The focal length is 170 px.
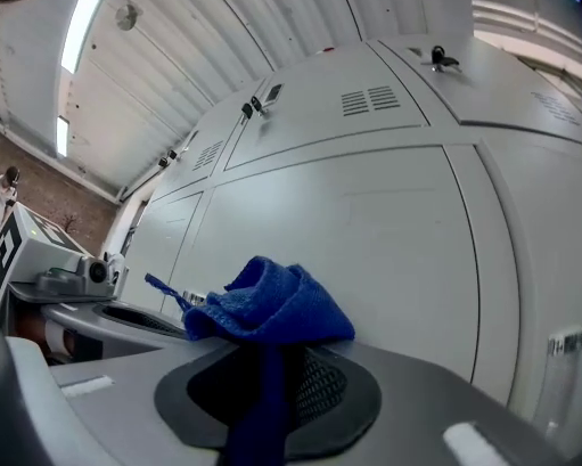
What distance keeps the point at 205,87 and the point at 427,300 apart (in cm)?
204.5

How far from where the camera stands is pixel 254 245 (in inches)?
5.96

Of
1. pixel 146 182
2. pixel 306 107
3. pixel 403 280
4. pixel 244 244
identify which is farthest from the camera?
pixel 146 182

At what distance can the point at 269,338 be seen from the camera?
72 millimetres

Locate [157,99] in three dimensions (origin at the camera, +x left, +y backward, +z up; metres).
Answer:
(1.396, -1.275, 1.482)

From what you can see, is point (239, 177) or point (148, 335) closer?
point (148, 335)

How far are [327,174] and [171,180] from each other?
38.5 cm

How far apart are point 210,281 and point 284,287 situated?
0.348 feet

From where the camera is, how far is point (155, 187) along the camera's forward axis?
2.364 meters

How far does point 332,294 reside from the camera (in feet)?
0.351

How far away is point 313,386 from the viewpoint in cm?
6.9

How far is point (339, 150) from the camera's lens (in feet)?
0.517

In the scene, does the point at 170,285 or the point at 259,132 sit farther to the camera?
the point at 259,132

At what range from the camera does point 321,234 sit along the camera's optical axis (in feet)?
0.423

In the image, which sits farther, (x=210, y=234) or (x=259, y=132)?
(x=259, y=132)

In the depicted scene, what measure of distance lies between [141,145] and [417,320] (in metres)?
3.154

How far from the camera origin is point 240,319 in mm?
77

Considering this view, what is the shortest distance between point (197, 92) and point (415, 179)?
2049 mm

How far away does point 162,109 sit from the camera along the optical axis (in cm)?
139.9

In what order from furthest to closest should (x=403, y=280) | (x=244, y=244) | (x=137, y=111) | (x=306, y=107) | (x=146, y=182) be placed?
1. (x=146, y=182)
2. (x=137, y=111)
3. (x=306, y=107)
4. (x=244, y=244)
5. (x=403, y=280)

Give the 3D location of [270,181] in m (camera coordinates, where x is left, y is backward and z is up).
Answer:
(0.021, -0.180, 0.055)

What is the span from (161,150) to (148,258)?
8.868ft

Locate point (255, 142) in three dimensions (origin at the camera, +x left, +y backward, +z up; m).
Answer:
(0.050, -0.236, 0.134)
